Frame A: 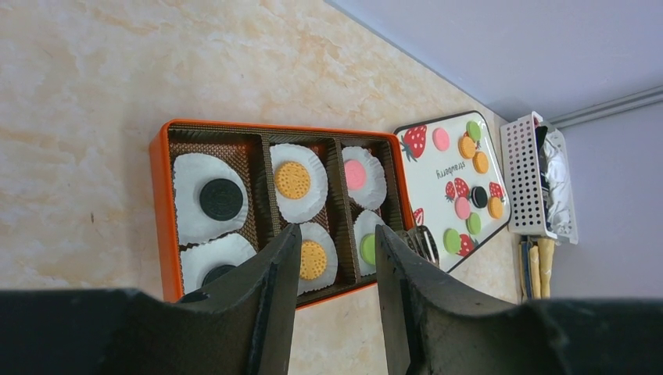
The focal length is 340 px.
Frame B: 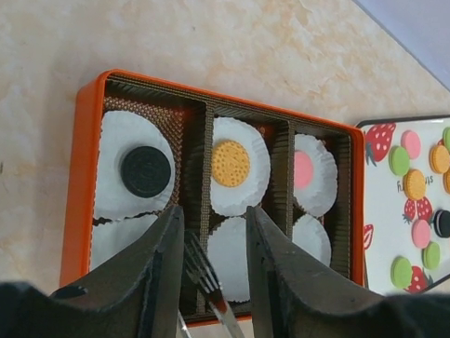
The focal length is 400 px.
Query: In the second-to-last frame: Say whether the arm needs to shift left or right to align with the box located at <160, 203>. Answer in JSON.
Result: {"result": "left"}
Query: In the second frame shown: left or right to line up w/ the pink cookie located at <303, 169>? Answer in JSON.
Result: {"result": "right"}
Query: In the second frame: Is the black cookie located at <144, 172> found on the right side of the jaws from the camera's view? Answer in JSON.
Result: {"result": false}
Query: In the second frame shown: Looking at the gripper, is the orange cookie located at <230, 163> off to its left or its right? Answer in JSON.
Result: {"result": "right"}
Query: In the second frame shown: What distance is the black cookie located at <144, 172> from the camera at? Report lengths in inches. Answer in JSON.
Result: {"result_in": 14.2}
